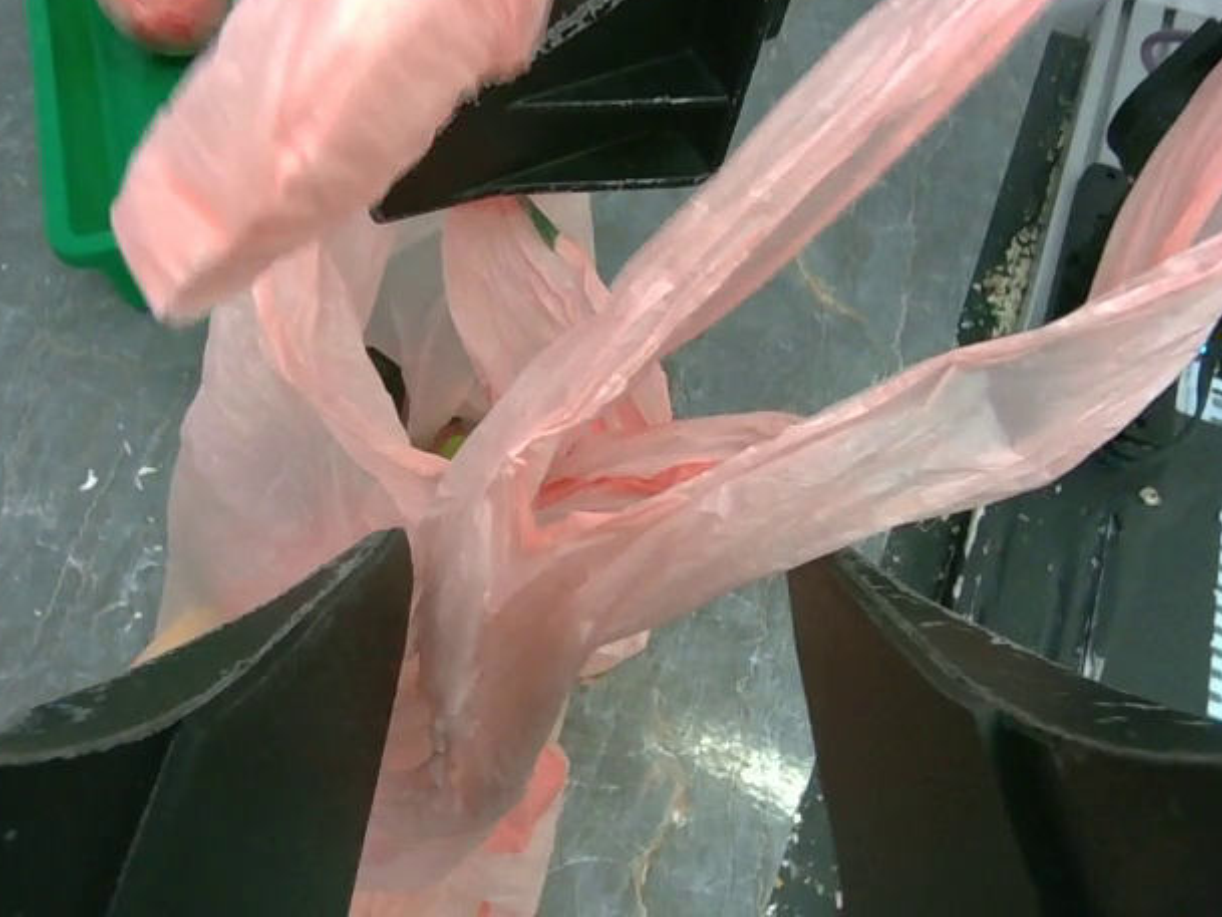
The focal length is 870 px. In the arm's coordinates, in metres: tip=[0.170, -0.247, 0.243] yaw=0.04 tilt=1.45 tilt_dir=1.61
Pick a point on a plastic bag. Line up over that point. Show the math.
Plastic bag: pixel (635, 554)
Going straight down, the gripper lands at: (595, 801)
Gap right in the image ≈ 0.005 m
Gap up in the image ≈ -0.010 m, after correcting for the viewing angle (in raw pixels, the point is above the landing spot)
Image right, in the arm's axes = (cos(yaw), sin(yaw)) = (cos(0.04), sin(0.04)) = (0.999, 0.040)
Image up, in the arm's axes = (-sin(yaw), cos(yaw)) = (-0.040, 0.999)
Move = gap right × image right + gap up × image up = 0.005 × (0.999, 0.040) + (-0.010) × (-0.040, 0.999) = (0.005, -0.010) m
Target = tip + move = (0.170, -0.247) + (0.005, -0.010) = (0.175, -0.257) m
Length of the move = √(0.005² + (-0.010)²) = 0.011 m
Lined up to begin with (within 0.02 m)? 0.011 < 0.02, so yes
